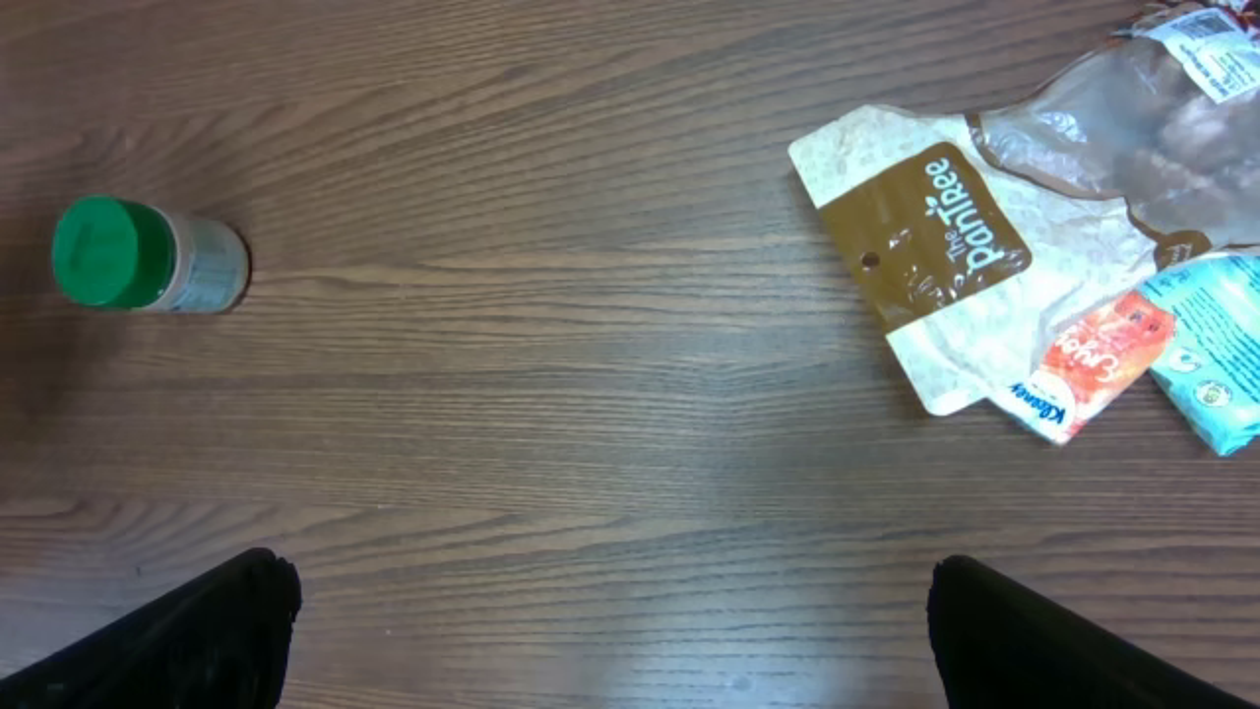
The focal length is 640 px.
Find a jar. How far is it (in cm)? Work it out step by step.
Position in the image: (142, 257)
Edges: (148, 310), (154, 210)
Apparent size = √((154 - 148)² + (310 - 210)²) = 100 px
Actual size ≈ 6.1 cm
Distance from the camera = focal length · actual size / apparent size = 640 · 6.1 / 100 = 39.0 cm
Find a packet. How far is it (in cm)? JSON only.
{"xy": [1205, 371], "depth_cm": 29.0}
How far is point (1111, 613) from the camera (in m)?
0.321
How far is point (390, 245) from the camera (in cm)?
42.3
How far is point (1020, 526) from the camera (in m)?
0.331
